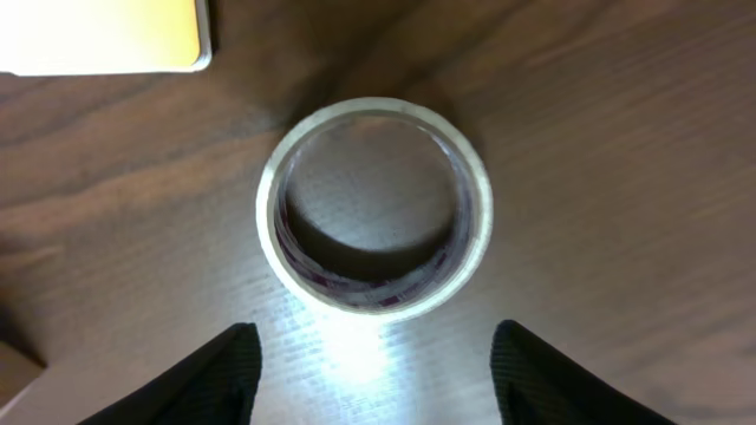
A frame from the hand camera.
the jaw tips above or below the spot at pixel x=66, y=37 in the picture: below
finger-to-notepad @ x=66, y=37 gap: 149 mm
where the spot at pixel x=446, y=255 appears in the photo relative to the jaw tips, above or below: above
